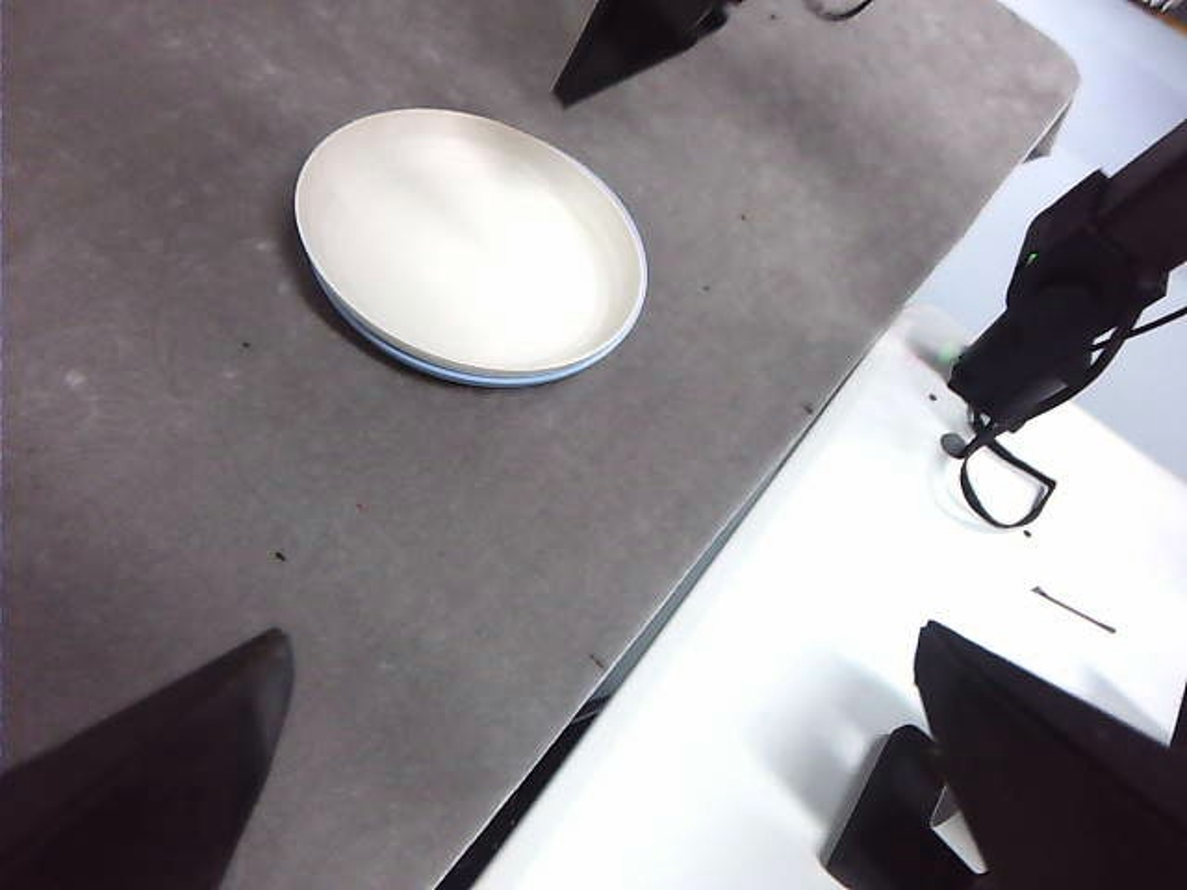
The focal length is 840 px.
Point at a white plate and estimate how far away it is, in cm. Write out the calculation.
Pixel: (475, 251)
Endpoints: (295, 198), (644, 293)
Apparent span = √((644 - 295)² + (293 - 198)²) = 362 px
True span ≈ 20.5 cm
Depth = focal length × true span / apparent span = 840 × 20.5 / 362 = 47.6 cm
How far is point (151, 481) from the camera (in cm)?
39.7
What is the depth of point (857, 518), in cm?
50.1
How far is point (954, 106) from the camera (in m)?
0.771
